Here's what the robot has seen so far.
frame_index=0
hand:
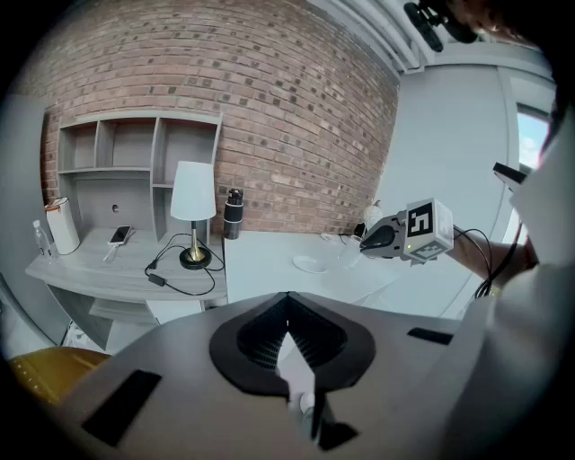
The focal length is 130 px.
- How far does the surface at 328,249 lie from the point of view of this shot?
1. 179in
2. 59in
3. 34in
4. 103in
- 3.
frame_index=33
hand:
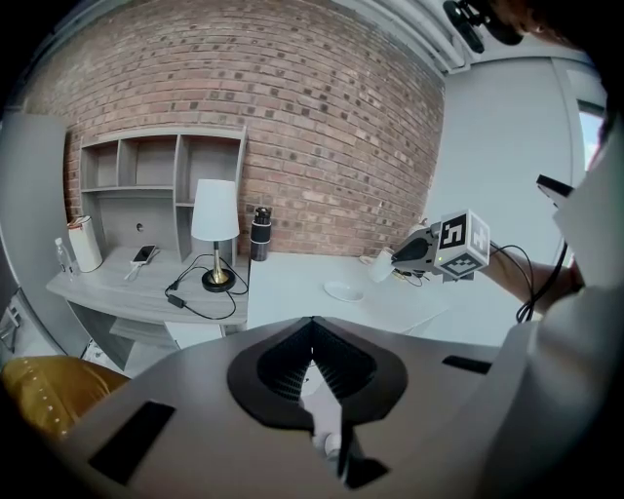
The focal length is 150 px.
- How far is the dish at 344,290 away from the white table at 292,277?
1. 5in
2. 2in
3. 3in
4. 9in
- 4.
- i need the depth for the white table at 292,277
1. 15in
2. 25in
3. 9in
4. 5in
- 2.
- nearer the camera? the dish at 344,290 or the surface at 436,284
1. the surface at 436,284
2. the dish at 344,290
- 2.
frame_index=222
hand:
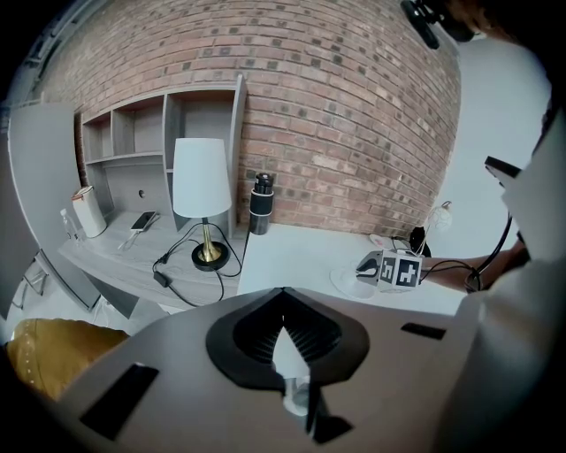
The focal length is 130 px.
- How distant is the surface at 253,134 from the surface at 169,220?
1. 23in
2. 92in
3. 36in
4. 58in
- 1.
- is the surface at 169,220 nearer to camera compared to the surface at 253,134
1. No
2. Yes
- 1.
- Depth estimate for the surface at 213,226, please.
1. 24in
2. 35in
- 1.
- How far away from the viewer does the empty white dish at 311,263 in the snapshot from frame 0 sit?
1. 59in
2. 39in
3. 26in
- 3.
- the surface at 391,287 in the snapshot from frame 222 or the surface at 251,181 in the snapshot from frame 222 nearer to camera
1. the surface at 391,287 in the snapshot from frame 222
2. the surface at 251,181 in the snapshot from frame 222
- 1.
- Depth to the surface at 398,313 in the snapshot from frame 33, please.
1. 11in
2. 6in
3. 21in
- 3.
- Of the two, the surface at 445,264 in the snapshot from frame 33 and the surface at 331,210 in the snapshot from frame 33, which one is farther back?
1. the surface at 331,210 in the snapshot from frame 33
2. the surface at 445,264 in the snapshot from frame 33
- 1.
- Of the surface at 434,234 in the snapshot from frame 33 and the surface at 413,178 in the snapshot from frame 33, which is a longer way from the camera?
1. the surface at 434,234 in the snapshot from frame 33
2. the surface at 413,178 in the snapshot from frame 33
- 2.
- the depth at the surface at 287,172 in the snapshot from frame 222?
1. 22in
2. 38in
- 1.
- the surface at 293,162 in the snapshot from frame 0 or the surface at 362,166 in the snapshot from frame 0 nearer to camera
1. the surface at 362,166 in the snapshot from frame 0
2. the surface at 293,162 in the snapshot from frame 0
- 2.
